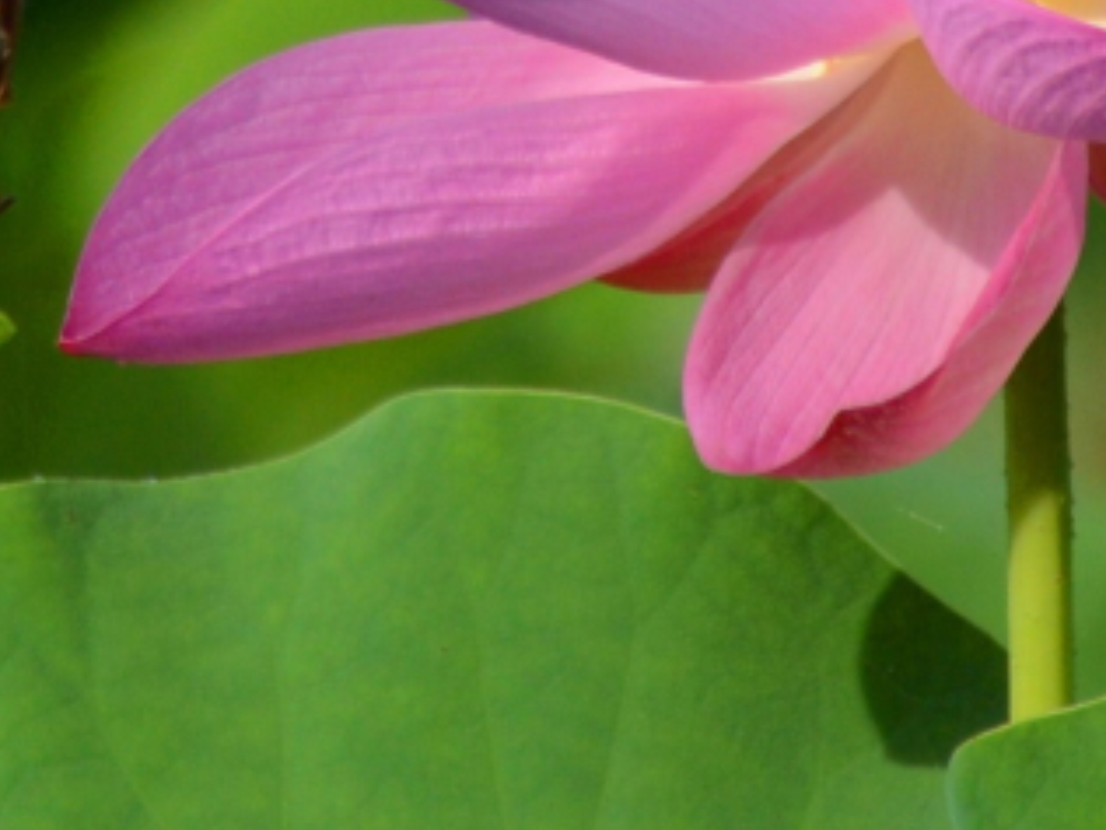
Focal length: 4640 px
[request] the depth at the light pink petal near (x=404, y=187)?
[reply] Roughly 501 mm
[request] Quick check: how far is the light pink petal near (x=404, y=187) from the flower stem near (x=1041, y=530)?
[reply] Roughly 78 mm
